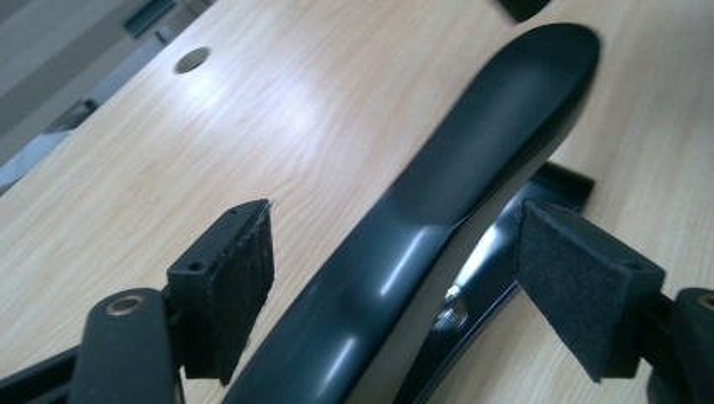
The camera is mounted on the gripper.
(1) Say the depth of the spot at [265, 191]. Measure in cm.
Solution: Approximately 27.7 centimetres.
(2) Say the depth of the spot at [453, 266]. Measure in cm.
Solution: Approximately 11.7 centimetres.
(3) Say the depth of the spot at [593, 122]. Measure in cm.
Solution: Approximately 21.9 centimetres.
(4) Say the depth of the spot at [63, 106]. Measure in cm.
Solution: Approximately 123.5 centimetres.
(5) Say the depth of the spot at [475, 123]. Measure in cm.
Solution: Approximately 12.2 centimetres.
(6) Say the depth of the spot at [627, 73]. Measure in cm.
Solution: Approximately 23.1 centimetres.
